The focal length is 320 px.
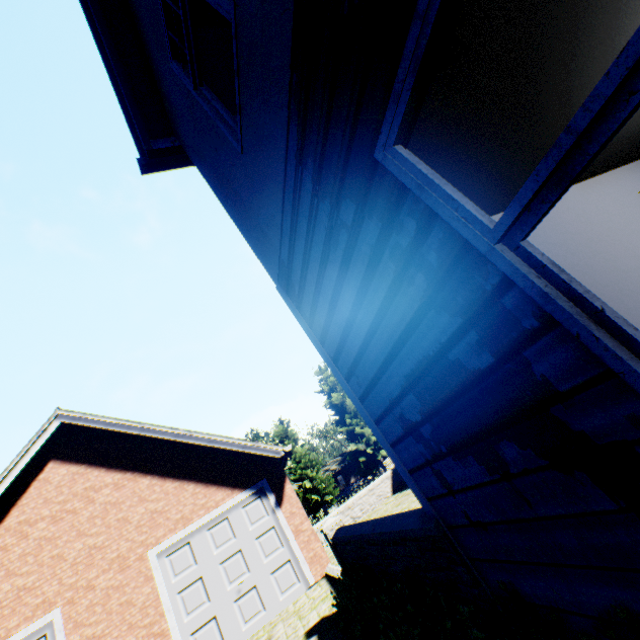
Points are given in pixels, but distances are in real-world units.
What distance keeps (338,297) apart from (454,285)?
45.2 inches

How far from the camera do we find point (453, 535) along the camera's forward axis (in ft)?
8.14

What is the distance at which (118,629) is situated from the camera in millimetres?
7826

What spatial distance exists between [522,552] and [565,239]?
4659mm

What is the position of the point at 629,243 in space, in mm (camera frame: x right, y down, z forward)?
(4840, -1202, 5046)

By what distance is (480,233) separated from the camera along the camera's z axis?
4.44 feet

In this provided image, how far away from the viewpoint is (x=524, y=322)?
1.34 m

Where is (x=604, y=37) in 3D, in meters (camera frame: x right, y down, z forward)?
(2.70, -2.68, 3.07)

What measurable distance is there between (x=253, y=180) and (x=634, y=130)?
658cm

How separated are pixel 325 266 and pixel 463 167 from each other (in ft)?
6.87

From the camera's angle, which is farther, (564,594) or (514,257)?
(564,594)

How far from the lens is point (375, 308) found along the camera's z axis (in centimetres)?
223

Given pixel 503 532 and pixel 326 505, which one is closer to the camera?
pixel 503 532

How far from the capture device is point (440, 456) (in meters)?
2.23

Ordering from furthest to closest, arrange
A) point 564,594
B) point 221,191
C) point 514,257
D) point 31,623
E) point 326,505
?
point 326,505 > point 31,623 > point 221,191 > point 564,594 > point 514,257

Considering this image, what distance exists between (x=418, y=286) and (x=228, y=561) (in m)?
10.3

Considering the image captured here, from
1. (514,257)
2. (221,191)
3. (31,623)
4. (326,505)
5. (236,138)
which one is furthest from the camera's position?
(326,505)

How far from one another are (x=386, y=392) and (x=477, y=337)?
110 cm

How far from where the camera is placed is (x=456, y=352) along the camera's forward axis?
1.74 m

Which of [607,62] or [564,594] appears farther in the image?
[607,62]

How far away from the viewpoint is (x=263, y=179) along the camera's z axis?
2989mm

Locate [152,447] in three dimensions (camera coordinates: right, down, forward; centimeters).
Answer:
(-523, 396, 1015)

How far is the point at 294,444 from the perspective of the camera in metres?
33.6
